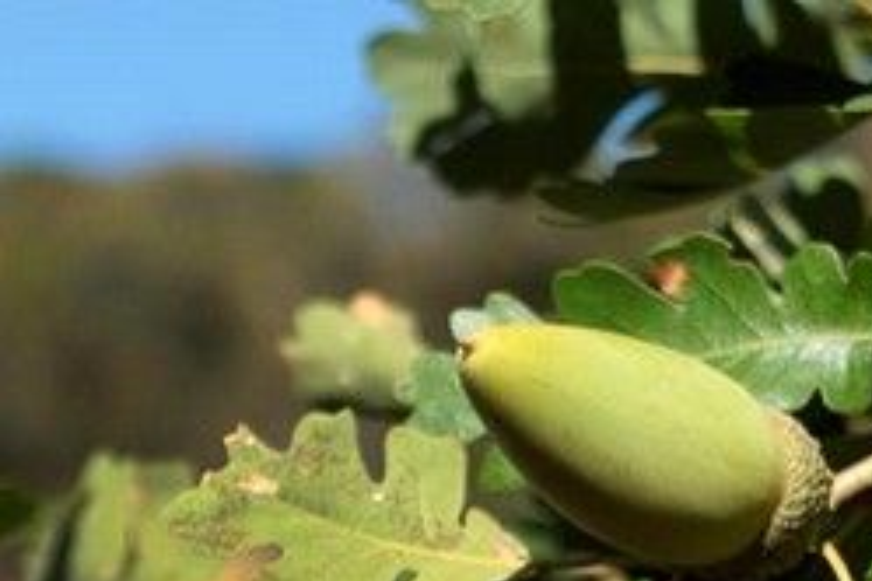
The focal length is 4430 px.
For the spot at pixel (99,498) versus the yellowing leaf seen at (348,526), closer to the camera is the yellowing leaf seen at (348,526).
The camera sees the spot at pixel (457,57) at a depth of 495 millimetres.
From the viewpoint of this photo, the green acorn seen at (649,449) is 372 millimetres away.
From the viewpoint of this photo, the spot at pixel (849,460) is 401 millimetres away.
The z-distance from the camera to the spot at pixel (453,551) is 400 millimetres.
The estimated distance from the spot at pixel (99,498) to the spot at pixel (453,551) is 121 millimetres.
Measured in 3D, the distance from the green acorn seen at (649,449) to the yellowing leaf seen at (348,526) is 37 millimetres.
